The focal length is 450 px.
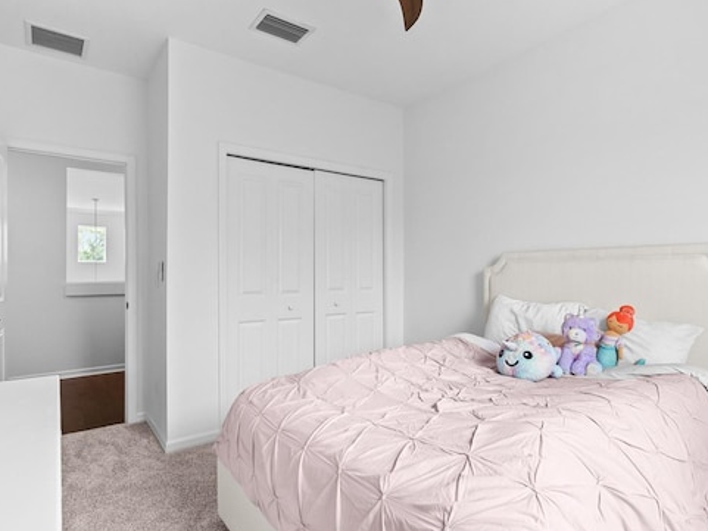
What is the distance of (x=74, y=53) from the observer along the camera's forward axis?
3.07 m

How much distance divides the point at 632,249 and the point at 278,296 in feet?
7.59

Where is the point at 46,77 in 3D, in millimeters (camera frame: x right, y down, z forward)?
(-2121, -1295, 3100)

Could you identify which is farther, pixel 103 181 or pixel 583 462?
pixel 103 181

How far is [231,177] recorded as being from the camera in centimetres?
320

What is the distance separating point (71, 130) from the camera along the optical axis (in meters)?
3.18

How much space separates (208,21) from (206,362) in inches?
84.8

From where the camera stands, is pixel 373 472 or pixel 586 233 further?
pixel 586 233

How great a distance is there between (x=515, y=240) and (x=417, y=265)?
3.33 feet

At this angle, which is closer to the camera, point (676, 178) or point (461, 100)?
point (676, 178)

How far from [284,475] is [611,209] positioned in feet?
7.61

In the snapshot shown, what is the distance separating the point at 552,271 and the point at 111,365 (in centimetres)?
479

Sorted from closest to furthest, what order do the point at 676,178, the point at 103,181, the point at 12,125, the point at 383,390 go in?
the point at 383,390, the point at 676,178, the point at 12,125, the point at 103,181

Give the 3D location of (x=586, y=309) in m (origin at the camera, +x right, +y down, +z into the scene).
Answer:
(1.30, 0.25, 2.53)

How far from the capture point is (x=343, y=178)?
12.5 feet

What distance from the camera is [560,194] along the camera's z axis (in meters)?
2.88

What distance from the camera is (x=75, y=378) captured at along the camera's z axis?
4.79 meters

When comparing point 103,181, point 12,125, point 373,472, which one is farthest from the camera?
point 103,181

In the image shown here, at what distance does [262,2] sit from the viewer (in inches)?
100

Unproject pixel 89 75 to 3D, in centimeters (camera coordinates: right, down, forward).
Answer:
(-191, -136, 324)

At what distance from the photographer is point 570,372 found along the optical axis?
216 centimetres

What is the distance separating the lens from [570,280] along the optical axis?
8.92ft

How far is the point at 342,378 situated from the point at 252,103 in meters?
2.26
